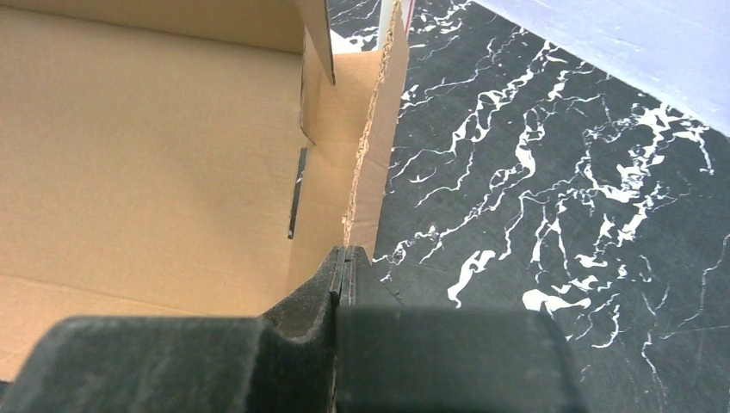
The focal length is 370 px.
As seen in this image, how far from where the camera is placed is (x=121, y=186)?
24.2 centimetres

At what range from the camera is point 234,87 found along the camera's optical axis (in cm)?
24.8

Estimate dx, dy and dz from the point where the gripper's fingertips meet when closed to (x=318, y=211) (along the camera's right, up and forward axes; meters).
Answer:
(-0.022, 0.017, 0.084)

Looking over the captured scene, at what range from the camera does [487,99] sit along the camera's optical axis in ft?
1.221

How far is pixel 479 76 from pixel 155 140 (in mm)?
311

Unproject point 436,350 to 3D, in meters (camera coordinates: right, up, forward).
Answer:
(0.006, -0.012, 0.032)

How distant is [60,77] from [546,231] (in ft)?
1.206

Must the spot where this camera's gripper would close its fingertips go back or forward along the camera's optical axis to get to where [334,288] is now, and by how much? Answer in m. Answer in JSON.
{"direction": "back", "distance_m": 0.053}

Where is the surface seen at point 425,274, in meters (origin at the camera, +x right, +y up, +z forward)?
(0.044, -0.046, 0.272)

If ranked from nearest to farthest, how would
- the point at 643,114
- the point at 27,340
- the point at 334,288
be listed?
1. the point at 334,288
2. the point at 27,340
3. the point at 643,114

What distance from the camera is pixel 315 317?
0.254 ft

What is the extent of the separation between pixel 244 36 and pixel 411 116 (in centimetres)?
17.0

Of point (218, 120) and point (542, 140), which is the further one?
point (542, 140)

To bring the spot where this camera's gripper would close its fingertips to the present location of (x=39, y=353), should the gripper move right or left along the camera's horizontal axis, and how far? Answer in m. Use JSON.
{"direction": "left", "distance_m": 0.021}

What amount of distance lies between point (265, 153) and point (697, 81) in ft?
1.374

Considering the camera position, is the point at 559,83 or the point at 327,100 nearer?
the point at 327,100

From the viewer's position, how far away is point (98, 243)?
239 mm

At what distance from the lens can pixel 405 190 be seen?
0.309 m

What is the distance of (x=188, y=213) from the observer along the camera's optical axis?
0.792ft

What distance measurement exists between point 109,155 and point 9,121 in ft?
0.231

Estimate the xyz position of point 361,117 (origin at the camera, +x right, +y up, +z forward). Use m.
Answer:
(-0.003, 0.057, 0.230)

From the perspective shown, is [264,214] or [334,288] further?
[264,214]

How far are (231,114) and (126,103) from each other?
71 millimetres

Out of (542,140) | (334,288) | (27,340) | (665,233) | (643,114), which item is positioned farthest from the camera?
(643,114)

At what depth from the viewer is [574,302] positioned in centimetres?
26.7

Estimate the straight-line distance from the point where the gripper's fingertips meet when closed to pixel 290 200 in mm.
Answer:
104

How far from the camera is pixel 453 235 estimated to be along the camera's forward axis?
0.290 metres
